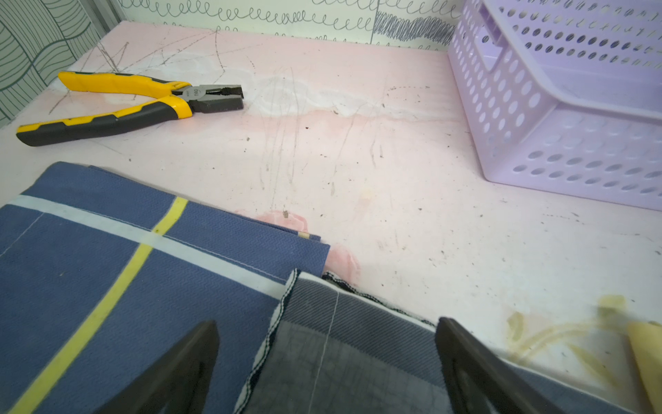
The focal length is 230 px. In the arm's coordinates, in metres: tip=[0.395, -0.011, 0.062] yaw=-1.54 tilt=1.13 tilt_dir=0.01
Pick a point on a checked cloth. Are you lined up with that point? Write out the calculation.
Checked cloth: at (358, 358)
Spot straight below the gripper: (325, 343)
Gap right in the image: about 0.016 m
Gap up in the image: about -0.004 m
Image right, in the arm's axes = (cos(yaw), sin(yaw)) = (cos(-1.54), sin(-1.54)) = (0.031, -1.000)
Image up, in the arm's axes = (-sin(yaw), cos(yaw)) = (1.000, 0.031)
Move = gap right * image right + gap up * image up = 0.016 * (0.031, -1.000) + (-0.004) * (1.000, 0.031) = (-0.004, -0.016) m
New position = tip + move = (0.395, -0.011) + (-0.004, -0.016) = (0.391, -0.027) m
Length of the move = sqrt((-0.004)^2 + (-0.016)^2) = 0.016 m
Lined up (within 0.02 m)? 0.016 < 0.02, so yes
